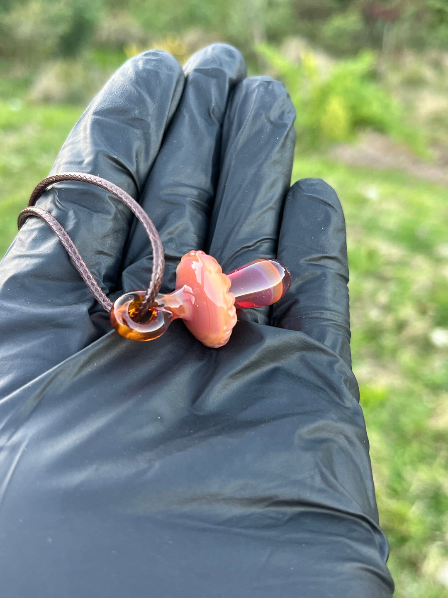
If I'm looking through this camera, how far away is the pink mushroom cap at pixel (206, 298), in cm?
17.3 centimetres
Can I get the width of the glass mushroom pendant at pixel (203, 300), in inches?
1.0 inches
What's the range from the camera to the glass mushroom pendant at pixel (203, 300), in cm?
17.3 centimetres
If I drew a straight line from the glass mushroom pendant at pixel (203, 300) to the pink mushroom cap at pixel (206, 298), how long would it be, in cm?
0.1 centimetres
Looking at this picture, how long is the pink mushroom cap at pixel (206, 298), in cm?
2.6 centimetres
